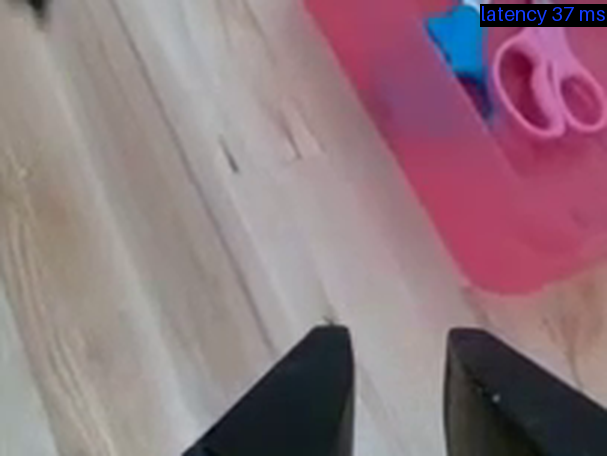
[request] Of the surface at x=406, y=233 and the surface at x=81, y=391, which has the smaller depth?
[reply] The surface at x=81, y=391
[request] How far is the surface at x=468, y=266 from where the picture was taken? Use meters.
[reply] About 0.364m
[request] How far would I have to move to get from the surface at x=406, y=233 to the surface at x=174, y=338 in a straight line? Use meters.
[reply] About 0.101m
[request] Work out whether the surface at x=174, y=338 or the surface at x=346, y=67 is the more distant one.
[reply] The surface at x=346, y=67
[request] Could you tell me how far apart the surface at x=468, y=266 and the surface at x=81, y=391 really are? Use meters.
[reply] About 0.148m
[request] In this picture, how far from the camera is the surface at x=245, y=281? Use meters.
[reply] About 0.347m
